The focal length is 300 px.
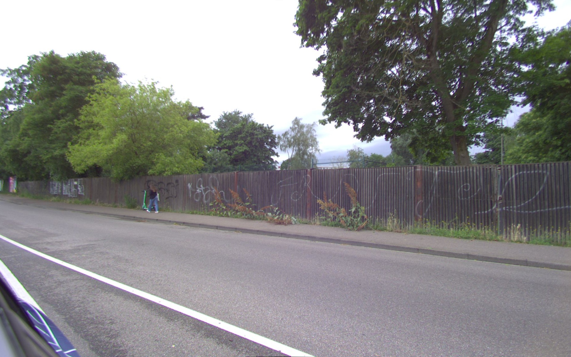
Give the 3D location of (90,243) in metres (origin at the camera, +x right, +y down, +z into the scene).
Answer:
(-5.02, 1.70, 7.83)

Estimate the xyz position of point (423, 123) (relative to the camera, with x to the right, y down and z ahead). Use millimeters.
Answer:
(7642, -2796, 15907)

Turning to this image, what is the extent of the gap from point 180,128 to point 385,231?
14894 millimetres

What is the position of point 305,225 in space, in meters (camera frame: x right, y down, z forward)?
(0.89, 1.70, 10.81)

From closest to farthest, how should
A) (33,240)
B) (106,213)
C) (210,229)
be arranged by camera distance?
(33,240) < (210,229) < (106,213)

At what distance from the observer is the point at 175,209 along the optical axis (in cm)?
1670

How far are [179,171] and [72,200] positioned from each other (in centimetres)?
1457

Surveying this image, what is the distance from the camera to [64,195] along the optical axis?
26837 mm

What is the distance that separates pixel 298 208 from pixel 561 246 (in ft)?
25.1

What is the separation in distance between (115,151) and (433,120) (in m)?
17.3

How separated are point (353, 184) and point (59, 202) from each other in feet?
89.1

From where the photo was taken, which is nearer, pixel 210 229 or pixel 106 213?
pixel 210 229

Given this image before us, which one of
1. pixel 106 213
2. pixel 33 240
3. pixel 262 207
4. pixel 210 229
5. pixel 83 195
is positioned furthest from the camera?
pixel 83 195

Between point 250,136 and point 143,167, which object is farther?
point 250,136

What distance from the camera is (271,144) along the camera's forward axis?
69.8 m

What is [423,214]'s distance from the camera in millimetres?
9187

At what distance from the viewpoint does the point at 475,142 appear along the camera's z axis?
62.2ft

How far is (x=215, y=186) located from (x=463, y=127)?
1387cm

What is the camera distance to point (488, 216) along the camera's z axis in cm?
818

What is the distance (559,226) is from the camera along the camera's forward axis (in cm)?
728

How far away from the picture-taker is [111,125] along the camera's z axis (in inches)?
694

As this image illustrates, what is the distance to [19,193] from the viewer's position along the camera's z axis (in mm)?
42467

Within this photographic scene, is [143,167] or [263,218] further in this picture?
[143,167]
